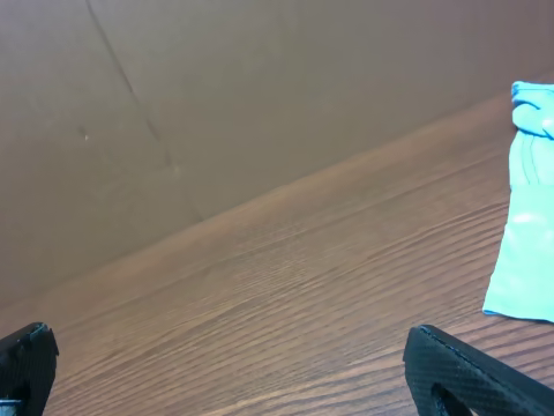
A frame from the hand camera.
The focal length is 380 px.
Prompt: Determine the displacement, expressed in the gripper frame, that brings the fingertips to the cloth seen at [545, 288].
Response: Right: 231 millimetres / down: 97 millimetres / forward: 153 millimetres.

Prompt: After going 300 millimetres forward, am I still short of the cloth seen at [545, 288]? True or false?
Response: False.

